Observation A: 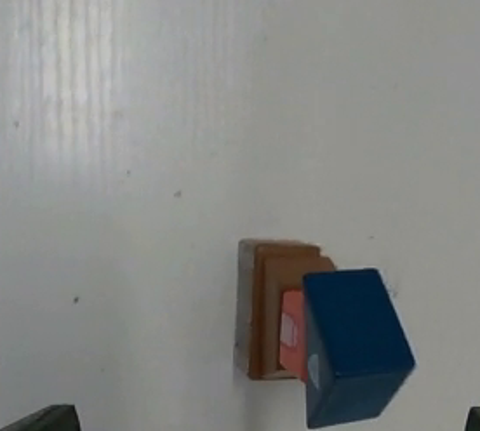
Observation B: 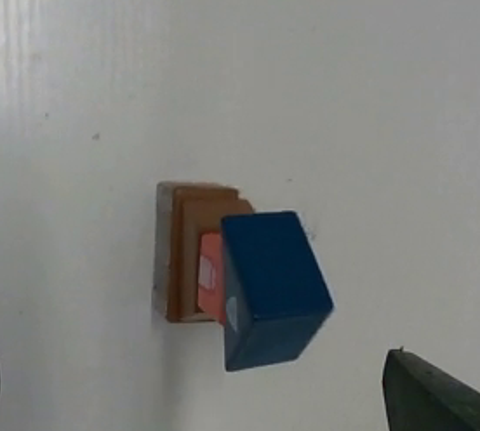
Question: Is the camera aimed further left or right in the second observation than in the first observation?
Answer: Right

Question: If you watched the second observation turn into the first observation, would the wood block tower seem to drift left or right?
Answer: Right

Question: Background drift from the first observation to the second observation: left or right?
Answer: Left

